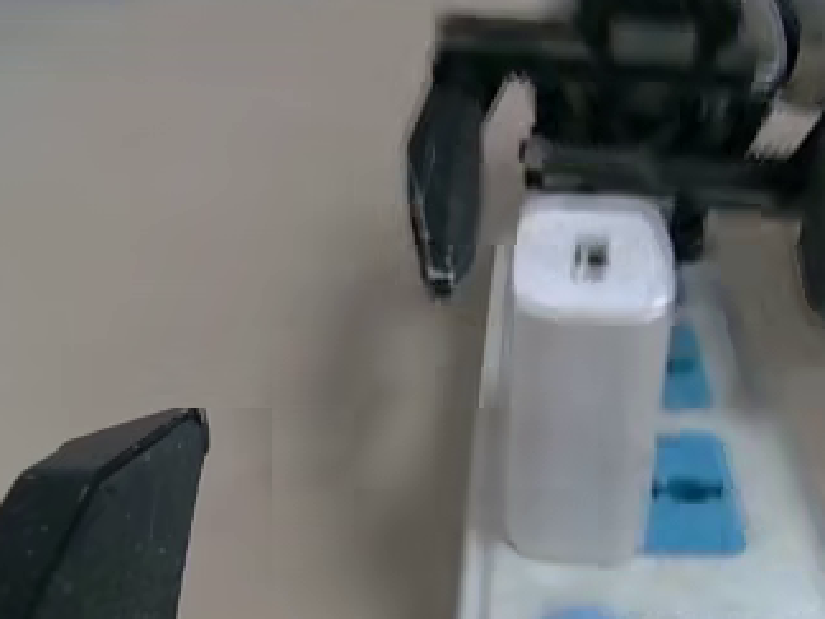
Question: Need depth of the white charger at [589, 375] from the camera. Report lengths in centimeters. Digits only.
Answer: 14.8

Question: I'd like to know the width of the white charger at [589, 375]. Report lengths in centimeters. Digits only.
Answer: 2.4

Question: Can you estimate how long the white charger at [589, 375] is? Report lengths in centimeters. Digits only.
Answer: 6.1

